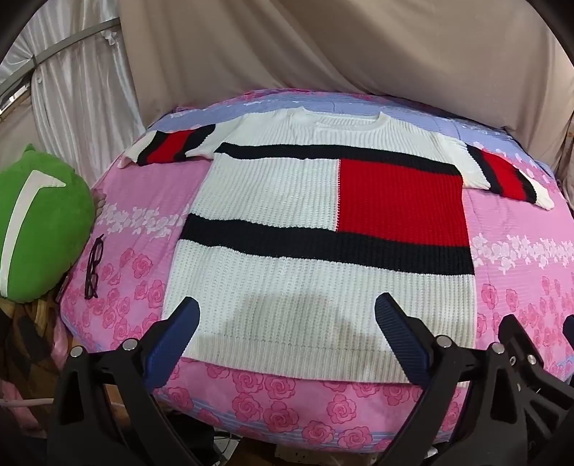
As seen in the photo, which lies farther from the camera: the point at x=155, y=371 or the point at x=397, y=153?
Answer: the point at x=397, y=153
I'm checking: the point at x=285, y=157 further than 280mm from the camera?
Answer: yes
What's the camera depth reading for the point at x=432, y=244?
Answer: 255mm
How far away does the point at x=189, y=401 sit from the point where this was shot?
Answer: 176mm
Which is closer to the camera if you compare the point at x=450, y=378 and the point at x=214, y=410?
Answer: the point at x=450, y=378
Distance between the point at x=214, y=410 and the point at x=285, y=157 please
Answer: 392mm
Give the 3D distance separating the point at x=155, y=371 and the point at x=189, y=401.
Answer: 187mm
